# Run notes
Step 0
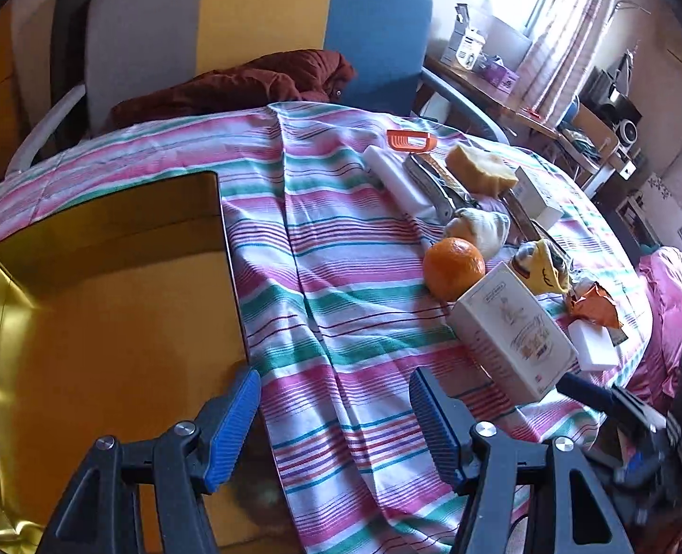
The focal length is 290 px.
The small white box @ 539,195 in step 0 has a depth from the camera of 350 millimetres.
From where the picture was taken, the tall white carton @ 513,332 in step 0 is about 179 millimetres away.
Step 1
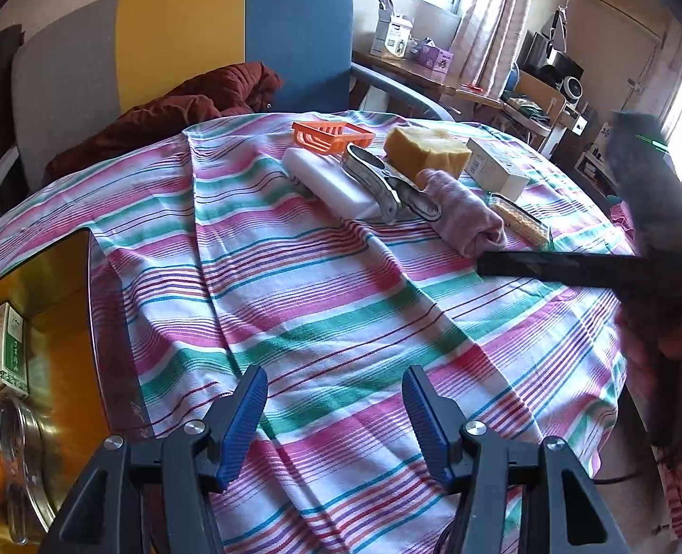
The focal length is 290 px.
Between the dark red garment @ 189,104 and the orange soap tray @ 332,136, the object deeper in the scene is the dark red garment.
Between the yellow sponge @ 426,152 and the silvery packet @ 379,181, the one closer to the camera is the silvery packet.
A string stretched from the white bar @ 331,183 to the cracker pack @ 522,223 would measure 239 millimetres.
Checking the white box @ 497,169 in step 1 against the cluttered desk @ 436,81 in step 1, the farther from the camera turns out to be the cluttered desk.
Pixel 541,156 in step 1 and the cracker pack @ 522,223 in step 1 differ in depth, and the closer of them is the cracker pack @ 522,223 in step 1.
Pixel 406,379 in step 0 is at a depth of 192 millimetres.
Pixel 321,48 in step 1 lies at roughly 712 millimetres from the camera.
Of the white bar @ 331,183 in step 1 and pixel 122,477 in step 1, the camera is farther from the white bar @ 331,183 in step 1.
